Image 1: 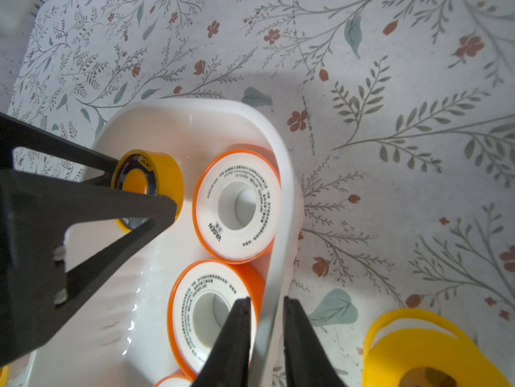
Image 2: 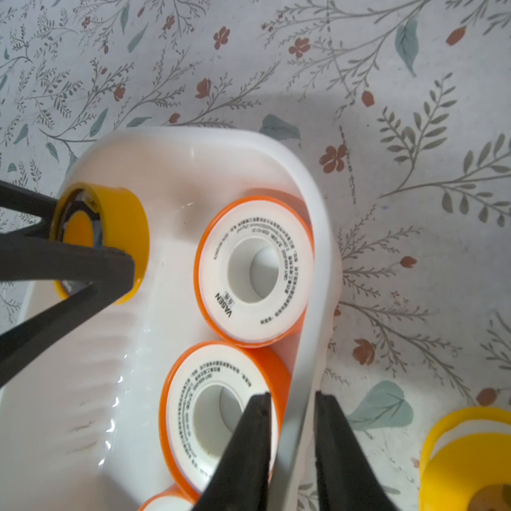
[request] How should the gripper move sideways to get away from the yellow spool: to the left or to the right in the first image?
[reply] right
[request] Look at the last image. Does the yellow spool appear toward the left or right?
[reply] right
